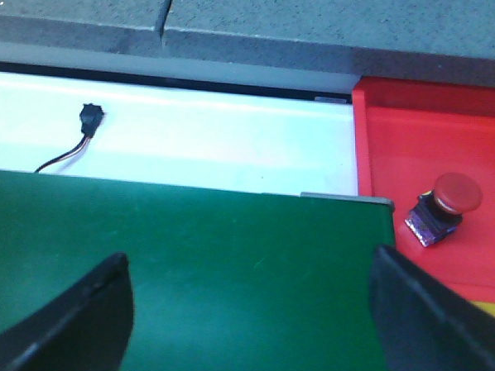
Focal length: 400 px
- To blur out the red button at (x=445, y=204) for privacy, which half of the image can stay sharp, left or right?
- Left
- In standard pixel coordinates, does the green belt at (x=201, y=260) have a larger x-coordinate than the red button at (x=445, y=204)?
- No
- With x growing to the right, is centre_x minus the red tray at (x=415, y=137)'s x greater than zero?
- No
